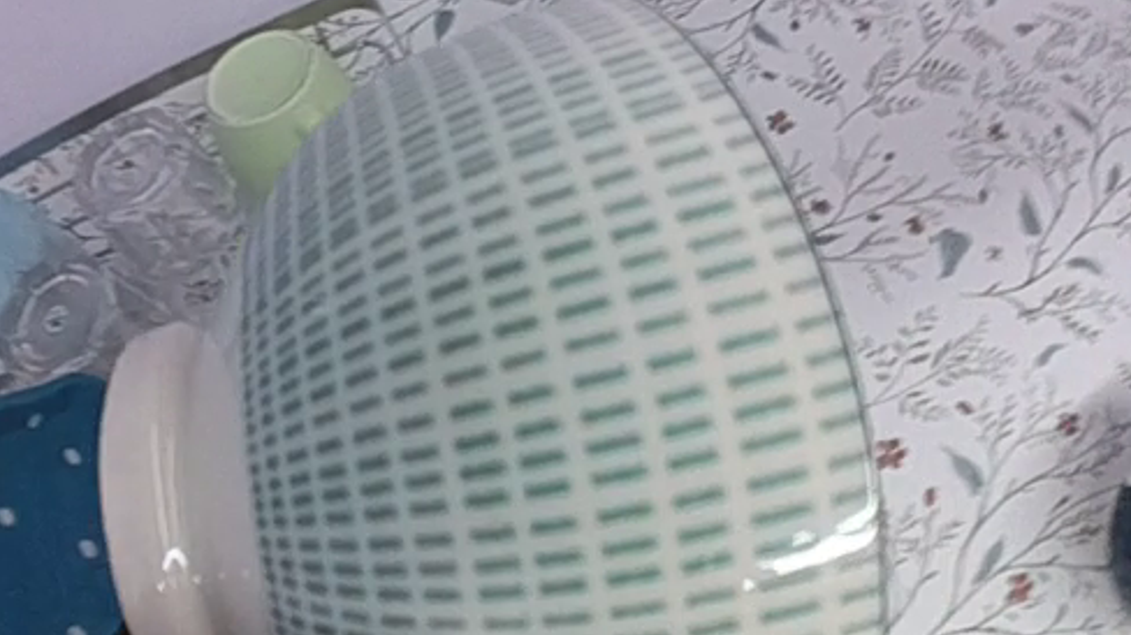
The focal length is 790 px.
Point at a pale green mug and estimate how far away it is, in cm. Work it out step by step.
Location: (276, 86)
Endpoints: (221, 152), (314, 43)
Size in pixels = √((314 − 221)² + (152 − 43)²) = 143 px
Real size ≈ 6.5 cm
Distance from the camera = focal length × real size ÷ size in pixels = 790 × 6.5 ÷ 143 = 35.9 cm
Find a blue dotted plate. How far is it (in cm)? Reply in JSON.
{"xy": [19, 524], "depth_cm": 22.7}
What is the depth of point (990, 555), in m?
0.29
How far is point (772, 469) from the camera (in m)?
0.04
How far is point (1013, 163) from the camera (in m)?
0.39
